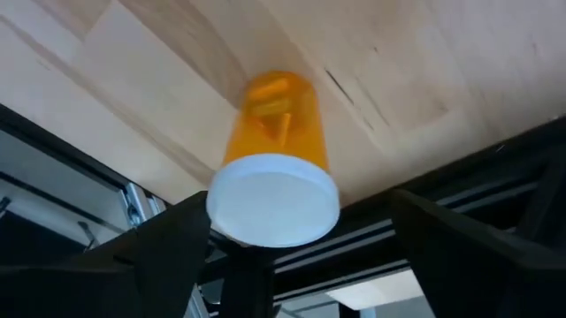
Operator: What's the z-distance of the orange medicine bottle from the camera? Use a full sentence.
Robot: The camera is separated from the orange medicine bottle by 4.0 inches.
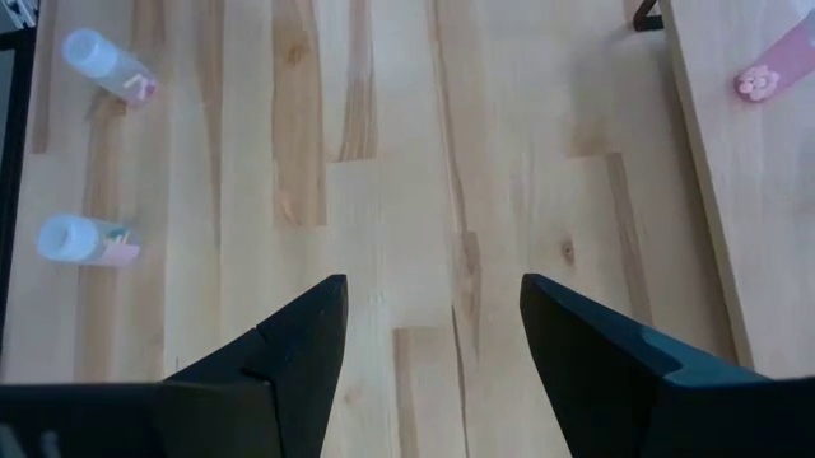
Operator: What's the z-distance of the small white-capped bottle at column 99, row 61 from the camera? Use a full sentence.
Robot: The camera is separated from the small white-capped bottle at column 99, row 61 by 12.0 inches.
